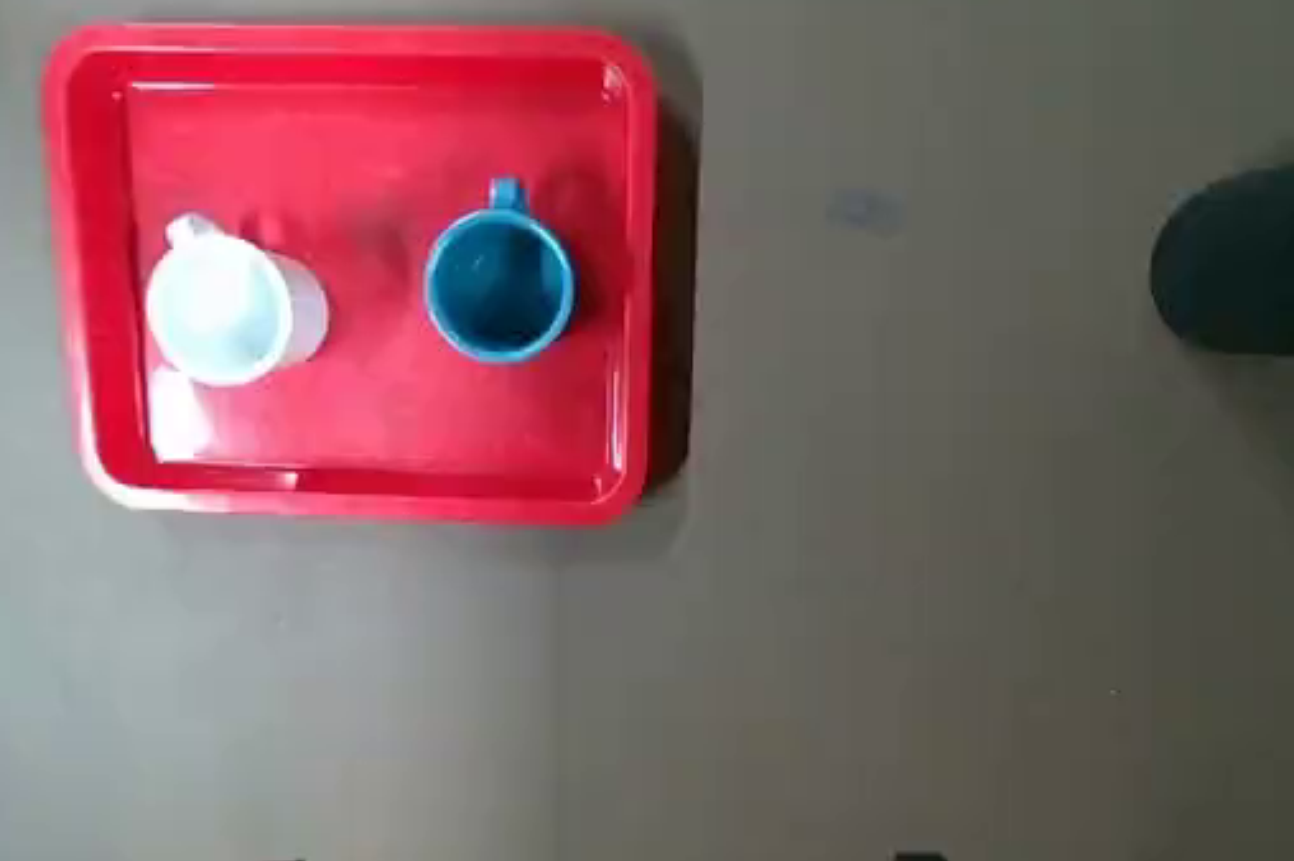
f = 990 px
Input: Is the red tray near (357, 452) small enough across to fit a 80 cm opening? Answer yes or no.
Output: yes
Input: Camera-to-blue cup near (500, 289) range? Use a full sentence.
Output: The distance between the lens and the blue cup near (500, 289) is 56.0 cm.
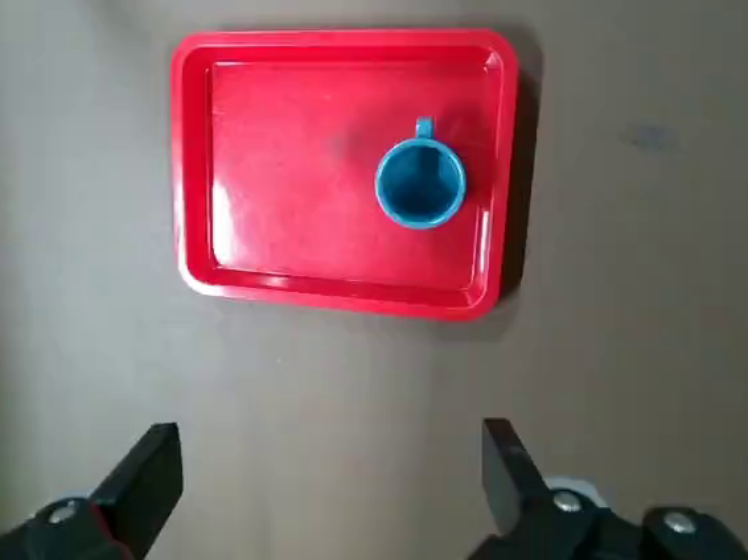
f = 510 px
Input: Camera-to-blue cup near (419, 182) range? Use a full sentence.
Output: The distance between the lens and the blue cup near (419, 182) is 49.5 cm.
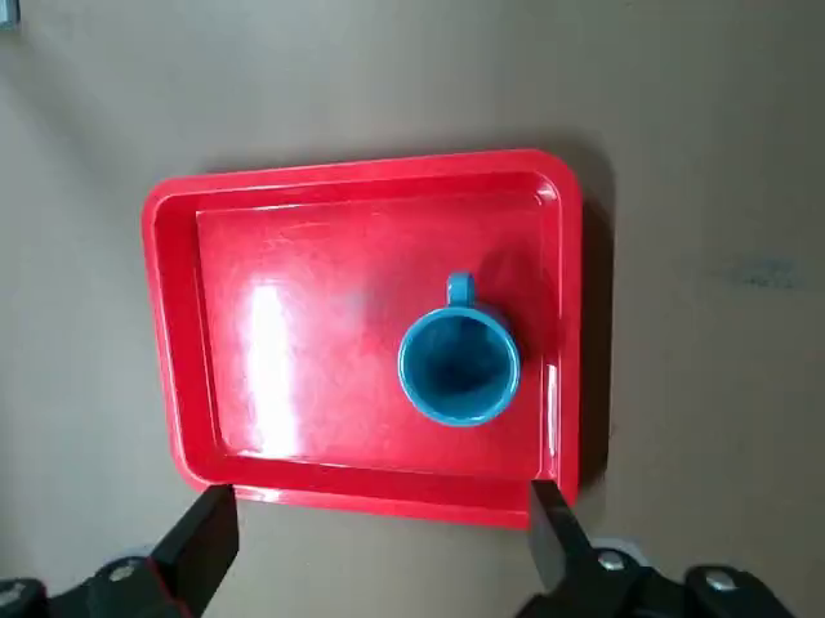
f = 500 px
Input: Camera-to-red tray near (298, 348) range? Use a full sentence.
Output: The distance between the lens and the red tray near (298, 348) is 41.1 cm.
